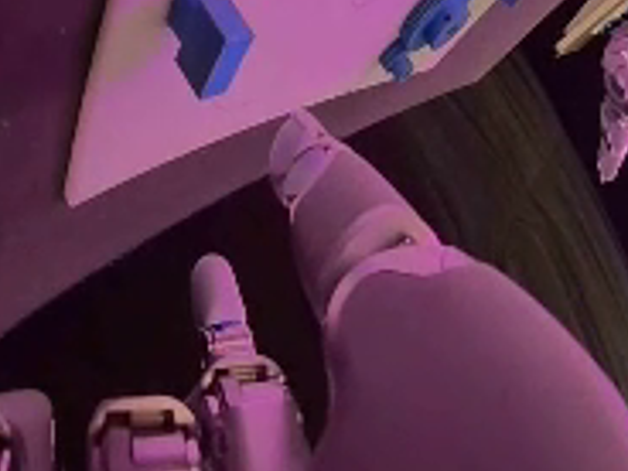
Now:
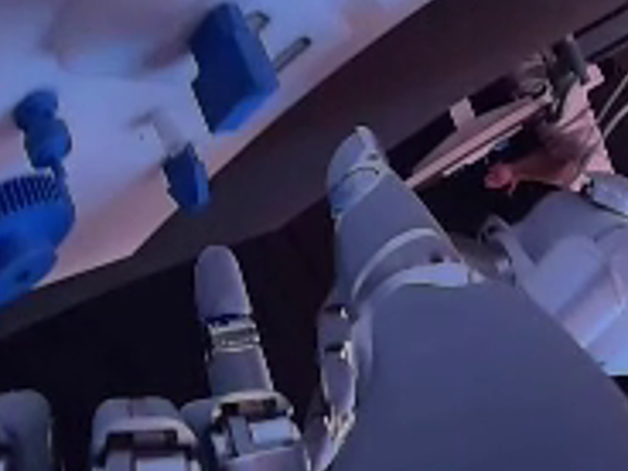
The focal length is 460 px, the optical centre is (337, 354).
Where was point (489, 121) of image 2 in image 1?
out of view
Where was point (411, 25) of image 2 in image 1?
out of view
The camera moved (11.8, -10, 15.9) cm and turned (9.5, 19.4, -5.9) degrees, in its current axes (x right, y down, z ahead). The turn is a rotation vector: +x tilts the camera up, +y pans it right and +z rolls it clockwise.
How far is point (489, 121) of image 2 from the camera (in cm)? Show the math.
Match in image 1: out of view, so can't triangulate
Depth ≈ 140.5 cm
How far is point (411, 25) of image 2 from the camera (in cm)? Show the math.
Match in image 1: out of view, so can't triangulate
Depth ≈ 23.2 cm
